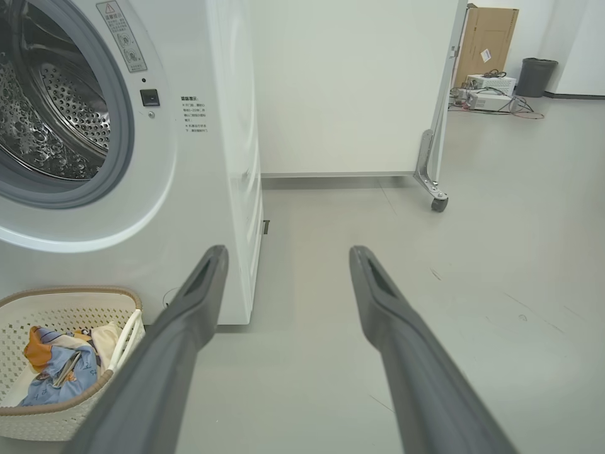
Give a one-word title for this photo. Laundry
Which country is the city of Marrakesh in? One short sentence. Marrakesh is in Morocco.
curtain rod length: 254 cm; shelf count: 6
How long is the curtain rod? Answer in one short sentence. The curtain rod is 254 cm long.
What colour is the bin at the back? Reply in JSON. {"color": "black"}
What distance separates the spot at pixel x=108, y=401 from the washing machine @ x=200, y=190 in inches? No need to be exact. Measured in 3D, the distance from the spot at pixel x=108, y=401 to the washing machine @ x=200, y=190 is 16in.
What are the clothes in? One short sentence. The clothes are in a basket.
